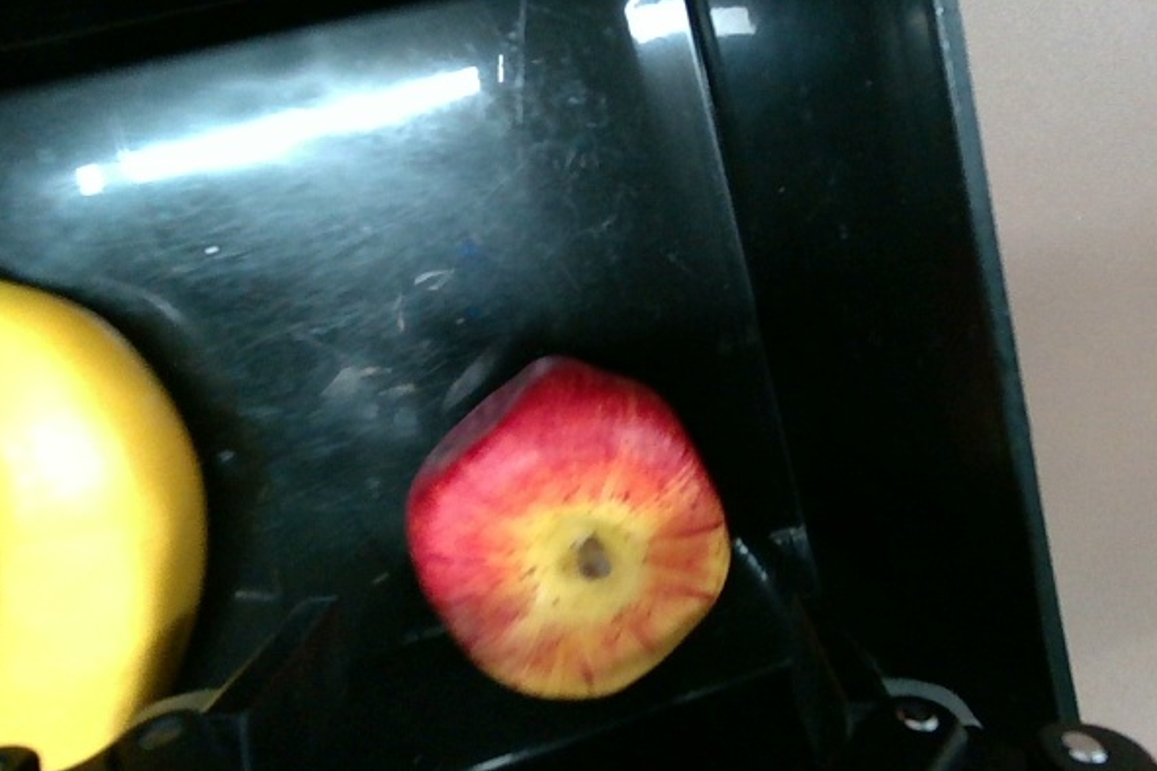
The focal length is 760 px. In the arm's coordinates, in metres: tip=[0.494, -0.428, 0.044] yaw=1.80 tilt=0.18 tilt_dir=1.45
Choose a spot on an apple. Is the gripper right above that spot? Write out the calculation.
Apple: pixel (568, 535)
Going straight down, the gripper lands at: (573, 612)
Gap right in the image ~ -0.002 m
Gap up in the image ~ 0.023 m
Image right, in the arm's axes = (cos(yaw), sin(yaw)) = (cos(1.80), sin(1.80)) = (-0.227, 0.974)
Image up, in the arm's axes = (-sin(yaw), cos(yaw)) = (-0.974, -0.227)
Move = gap right * image right + gap up * image up = -0.002 * (-0.227, 0.974) + 0.023 * (-0.974, -0.227) = (-0.022, -0.007) m
Goal = tip + move = (0.494, -0.428) + (-0.022, -0.007) = (0.472, -0.435) m
Distance to move = sqrt((-0.022)**2 + (-0.007)**2) = 0.023 m
Lined up (within 0.02 m)? 0.023 >= 0.02, so no
